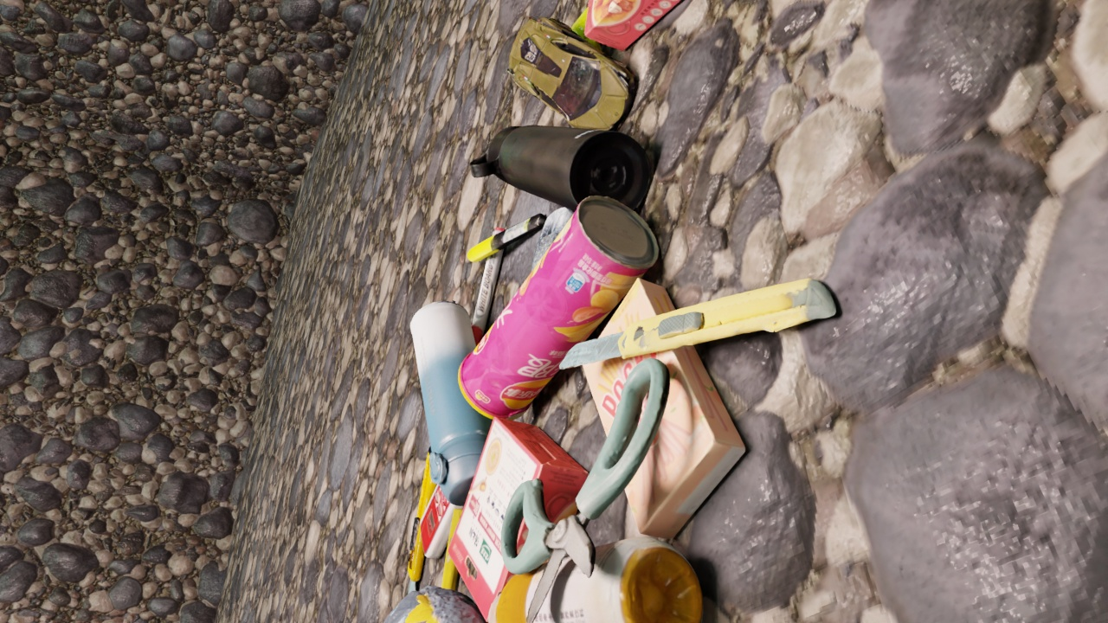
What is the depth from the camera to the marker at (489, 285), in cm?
86.3
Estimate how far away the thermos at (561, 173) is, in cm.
70.5
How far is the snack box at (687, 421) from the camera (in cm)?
51.2
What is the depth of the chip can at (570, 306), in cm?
63.2
